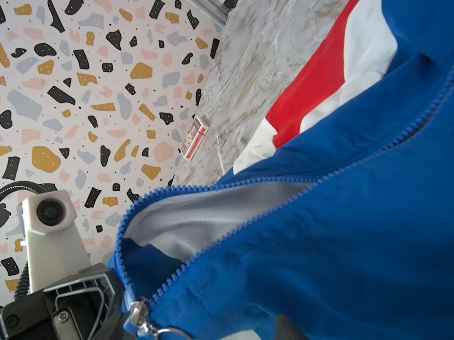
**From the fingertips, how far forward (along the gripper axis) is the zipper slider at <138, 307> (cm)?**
1.9 centimetres

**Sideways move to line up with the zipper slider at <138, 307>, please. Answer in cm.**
2.8 centimetres left

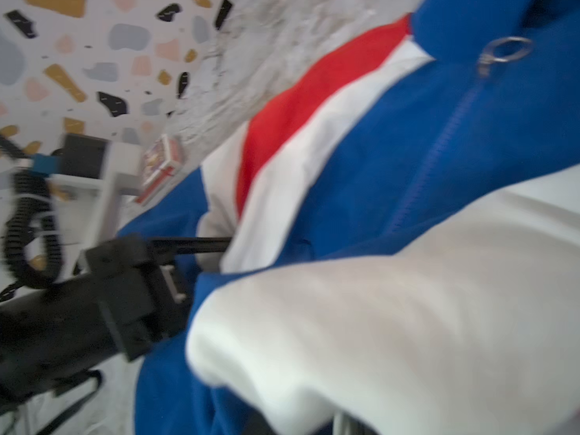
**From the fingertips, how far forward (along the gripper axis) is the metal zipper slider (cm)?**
12.8 centimetres

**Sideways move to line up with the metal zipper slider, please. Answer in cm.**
10.4 centimetres right

